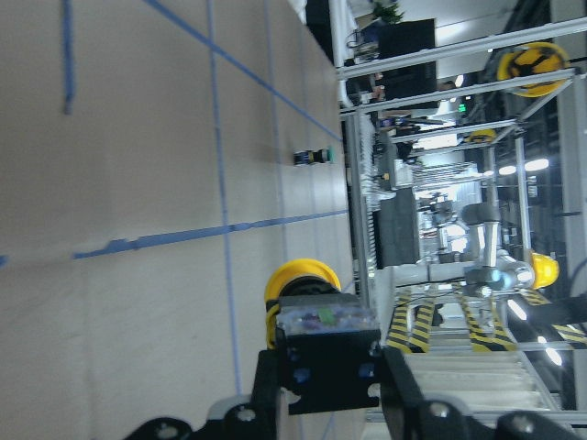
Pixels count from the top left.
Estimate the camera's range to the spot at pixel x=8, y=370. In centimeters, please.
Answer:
Roughly 25.5 centimeters.
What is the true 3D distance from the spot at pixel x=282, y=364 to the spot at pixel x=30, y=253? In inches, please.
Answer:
Roughly 8.5 inches.
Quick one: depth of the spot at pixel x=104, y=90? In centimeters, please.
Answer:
Roughly 35.7 centimeters.
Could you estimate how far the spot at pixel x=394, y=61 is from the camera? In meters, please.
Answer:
Roughly 1.408 meters.
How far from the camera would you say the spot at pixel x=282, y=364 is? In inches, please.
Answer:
Roughly 5.6 inches.
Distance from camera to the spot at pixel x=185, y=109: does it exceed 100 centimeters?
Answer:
Nope.
